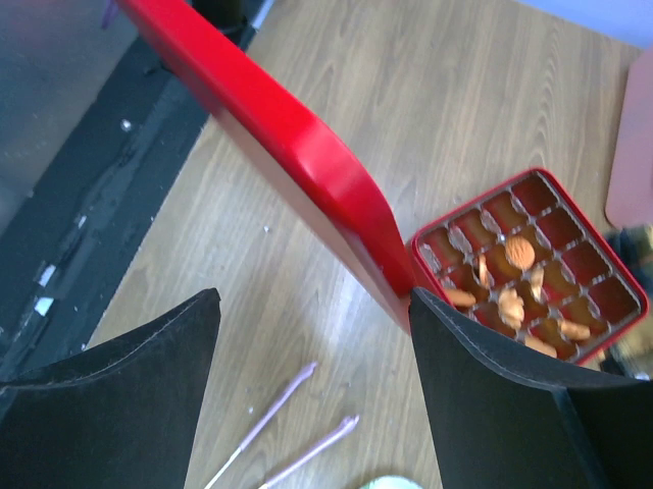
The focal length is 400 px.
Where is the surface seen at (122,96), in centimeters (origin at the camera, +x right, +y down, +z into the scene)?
(-23.3, -17.0, 44.9)

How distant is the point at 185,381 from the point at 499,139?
0.498 meters

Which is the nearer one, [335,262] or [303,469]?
[303,469]

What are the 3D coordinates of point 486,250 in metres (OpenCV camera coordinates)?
(0.162, 0.004, 0.412)

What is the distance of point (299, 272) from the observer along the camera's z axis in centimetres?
41.5

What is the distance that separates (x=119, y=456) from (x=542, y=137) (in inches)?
22.43

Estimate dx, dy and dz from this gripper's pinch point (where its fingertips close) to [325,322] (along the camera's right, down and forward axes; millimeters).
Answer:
(3, 56, 253)

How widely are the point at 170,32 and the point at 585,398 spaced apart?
12.1 centimetres

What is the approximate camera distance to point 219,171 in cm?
43.8

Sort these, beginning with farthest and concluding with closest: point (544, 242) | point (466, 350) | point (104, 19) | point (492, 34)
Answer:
1. point (492, 34)
2. point (104, 19)
3. point (544, 242)
4. point (466, 350)

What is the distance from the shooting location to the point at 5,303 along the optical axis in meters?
0.366

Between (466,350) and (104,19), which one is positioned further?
(104,19)

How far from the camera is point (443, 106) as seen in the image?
0.508 meters

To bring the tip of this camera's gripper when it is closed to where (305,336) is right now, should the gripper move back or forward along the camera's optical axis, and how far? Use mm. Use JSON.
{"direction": "forward", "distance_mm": 246}

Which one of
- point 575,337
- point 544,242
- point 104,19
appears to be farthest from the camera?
point 104,19

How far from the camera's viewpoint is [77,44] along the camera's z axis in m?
0.462

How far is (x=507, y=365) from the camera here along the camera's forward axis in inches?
3.11

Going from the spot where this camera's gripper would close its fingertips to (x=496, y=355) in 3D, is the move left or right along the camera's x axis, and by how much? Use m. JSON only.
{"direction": "right", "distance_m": 0.042}

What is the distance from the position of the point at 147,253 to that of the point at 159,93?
19.2cm

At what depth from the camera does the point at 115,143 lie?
1.410ft

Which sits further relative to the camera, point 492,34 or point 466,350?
point 492,34

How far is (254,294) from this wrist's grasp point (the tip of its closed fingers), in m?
0.263

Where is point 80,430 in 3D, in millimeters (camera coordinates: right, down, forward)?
(-42, 31, 67)

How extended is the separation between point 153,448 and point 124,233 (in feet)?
1.164

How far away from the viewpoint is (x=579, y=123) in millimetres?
530

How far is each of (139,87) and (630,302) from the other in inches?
22.41

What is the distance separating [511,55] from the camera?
1.816 feet
